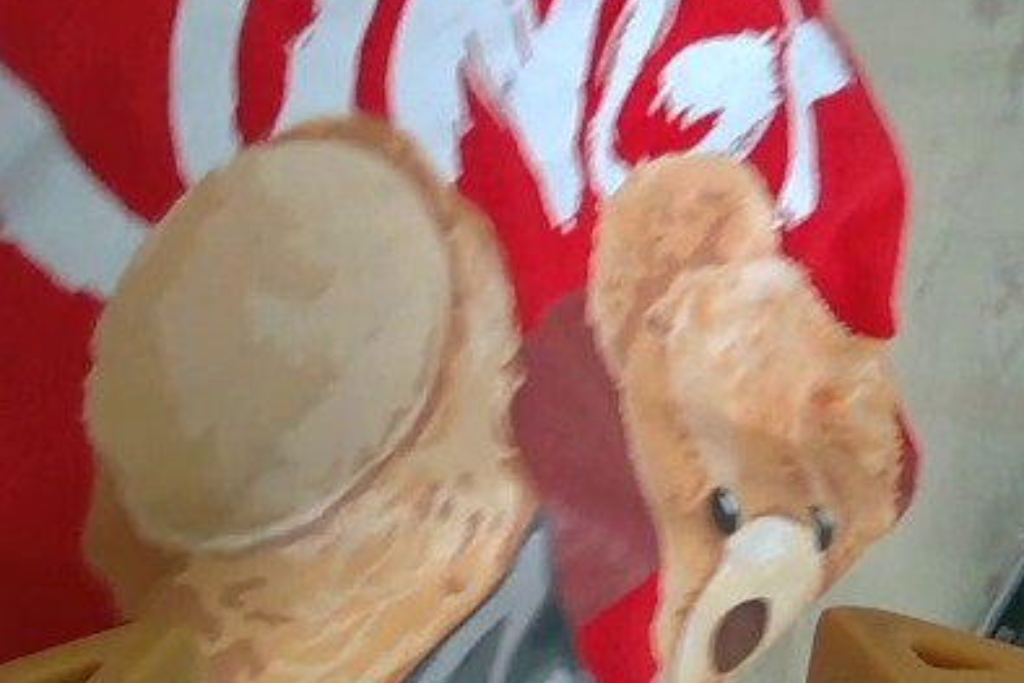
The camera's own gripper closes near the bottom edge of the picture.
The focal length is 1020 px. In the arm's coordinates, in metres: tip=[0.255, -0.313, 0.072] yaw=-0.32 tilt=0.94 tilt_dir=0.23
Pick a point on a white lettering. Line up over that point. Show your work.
White lettering: pixel (450, 14)
Going straight down, the gripper lands at: (300, 592)
Offset right in the image ≈ 0.022 m
Offset up in the image ≈ 0.067 m
Image right, in the arm's axes = (cos(yaw), sin(yaw)) = (cos(-0.32), sin(-0.32)) = (0.949, -0.315)
Image up, in the arm's axes = (-sin(yaw), cos(yaw)) = (0.315, 0.949)
Move = offset right × image right + offset up × image up = 0.022 × (0.949, -0.315) + 0.067 × (0.315, 0.949) = (0.042, 0.057) m
New position = tip + move = (0.255, -0.313) + (0.042, 0.057) = (0.297, -0.256) m
Length of the move = √(0.042² + 0.057²) = 0.071 m
Already lined up (within 0.02 m)? 0.071 ≥ 0.02, so no
